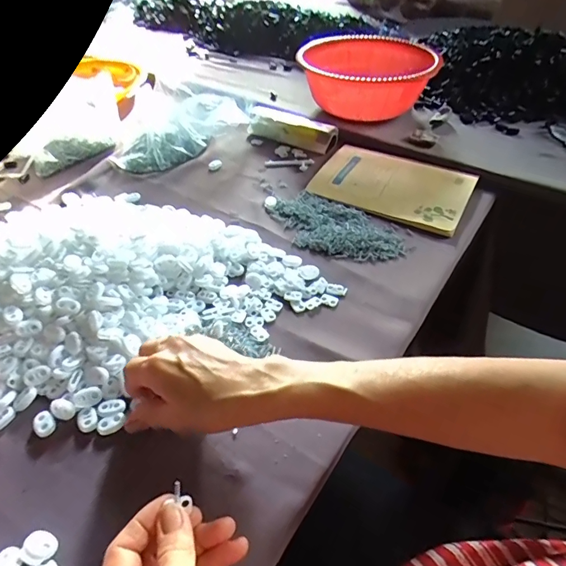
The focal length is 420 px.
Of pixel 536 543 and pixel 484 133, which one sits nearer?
pixel 536 543

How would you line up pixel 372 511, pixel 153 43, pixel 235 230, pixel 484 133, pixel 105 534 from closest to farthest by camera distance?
pixel 105 534, pixel 372 511, pixel 235 230, pixel 484 133, pixel 153 43

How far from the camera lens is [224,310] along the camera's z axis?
0.43 meters

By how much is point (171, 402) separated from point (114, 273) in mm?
182

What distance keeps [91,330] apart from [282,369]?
0.20 meters

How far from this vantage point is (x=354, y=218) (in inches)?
21.70

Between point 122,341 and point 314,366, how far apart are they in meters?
0.19

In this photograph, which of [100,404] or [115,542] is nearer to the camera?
[115,542]

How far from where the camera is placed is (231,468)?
1.066ft

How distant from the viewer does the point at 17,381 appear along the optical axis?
373mm

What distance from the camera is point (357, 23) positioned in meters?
0.99

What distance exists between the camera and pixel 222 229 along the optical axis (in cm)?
52.7

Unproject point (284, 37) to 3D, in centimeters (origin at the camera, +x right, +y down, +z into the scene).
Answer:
(0.5, -57.3, 98.9)

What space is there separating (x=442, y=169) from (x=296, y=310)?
352mm

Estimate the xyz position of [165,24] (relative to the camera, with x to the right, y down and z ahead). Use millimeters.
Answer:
(-346, -758, 1243)

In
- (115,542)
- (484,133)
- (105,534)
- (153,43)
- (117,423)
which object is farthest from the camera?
(153,43)

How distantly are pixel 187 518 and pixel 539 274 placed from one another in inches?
21.24

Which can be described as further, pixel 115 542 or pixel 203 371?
pixel 203 371

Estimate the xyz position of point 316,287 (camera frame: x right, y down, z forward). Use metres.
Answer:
(0.036, 0.005, 0.464)

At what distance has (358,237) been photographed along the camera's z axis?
515 millimetres

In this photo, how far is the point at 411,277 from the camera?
482 mm

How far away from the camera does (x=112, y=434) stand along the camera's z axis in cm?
34.5

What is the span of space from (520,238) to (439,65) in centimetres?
33.8
